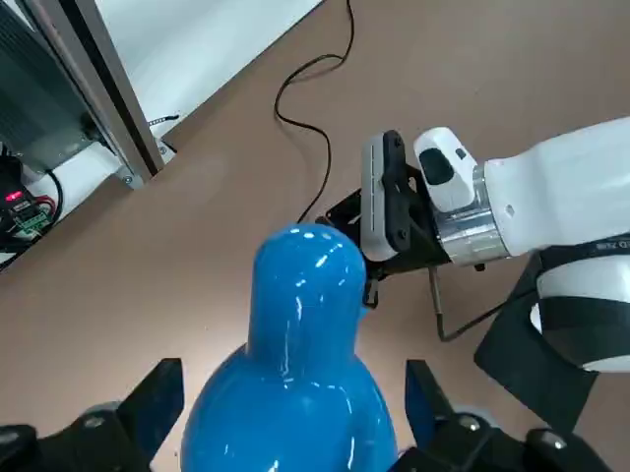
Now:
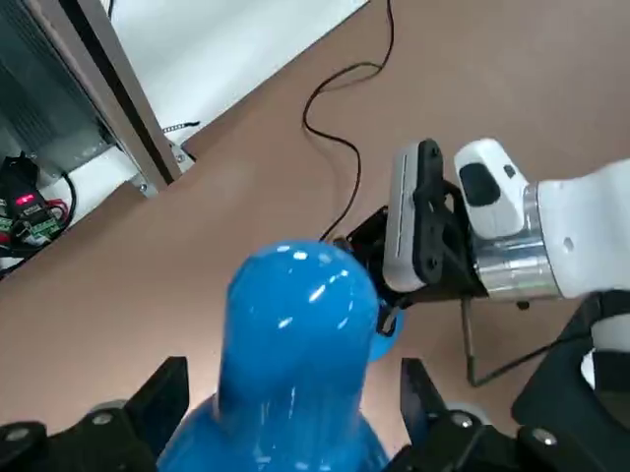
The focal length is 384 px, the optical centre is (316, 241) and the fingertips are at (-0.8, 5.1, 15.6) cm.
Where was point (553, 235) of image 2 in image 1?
[498, 205]
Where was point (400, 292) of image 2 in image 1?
[376, 261]
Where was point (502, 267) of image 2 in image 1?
[460, 236]
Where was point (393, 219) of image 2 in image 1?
[366, 200]
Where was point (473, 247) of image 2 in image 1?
[435, 220]
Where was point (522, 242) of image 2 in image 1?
[474, 213]
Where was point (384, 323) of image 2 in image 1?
[368, 295]
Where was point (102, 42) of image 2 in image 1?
[95, 38]
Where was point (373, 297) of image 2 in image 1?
[361, 262]
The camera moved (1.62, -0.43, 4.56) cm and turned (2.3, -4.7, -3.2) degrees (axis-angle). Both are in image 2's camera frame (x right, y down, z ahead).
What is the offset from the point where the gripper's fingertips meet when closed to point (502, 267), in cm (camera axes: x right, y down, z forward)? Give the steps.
Same point in image 1: (460, 236)
Lens distortion: small
Corrected for the turn = (460, 236) rotated by (-2.3, 4.7, 3.2) degrees = (497, 261)
Disparity in y = 261 - 267 = -6 px, too small to triangulate
Depth ~ 27.5 cm
Right of the camera = (x - centre x) * depth / focal length = (502 - 316) * 27.5 / 384 = 13.3 cm
Down from the camera = (y - centre y) * depth / focal length = (267 - 241) * 27.5 / 384 = 1.9 cm
From the fingertips = (right, down, depth) - fingertips = (13.3, 1.9, 27.5) - (-0.8, 5.1, 15.6) = (14.1, -3.2, 11.9) cm
Between the fingers? no
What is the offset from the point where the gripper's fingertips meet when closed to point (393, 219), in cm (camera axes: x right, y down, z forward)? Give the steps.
Same point in image 1: (366, 200)
Lens distortion: small
Corrected for the turn = (366, 200) rotated by (-2.3, 4.7, 3.2) degrees = (400, 219)
Disparity in x = 400 - 393 = 7 px, too small to triangulate
Depth ~ 27.9 cm
Right of the camera = (x - centre x) * depth / focal length = (393 - 316) * 27.9 / 384 = 5.6 cm
Down from the camera = (y - centre y) * depth / focal length = (219 - 241) * 27.9 / 384 = -1.6 cm
From the fingertips = (right, down, depth) - fingertips = (5.6, -1.6, 27.9) - (-0.8, 5.1, 15.6) = (6.4, -6.7, 12.3) cm
Between the fingers? no
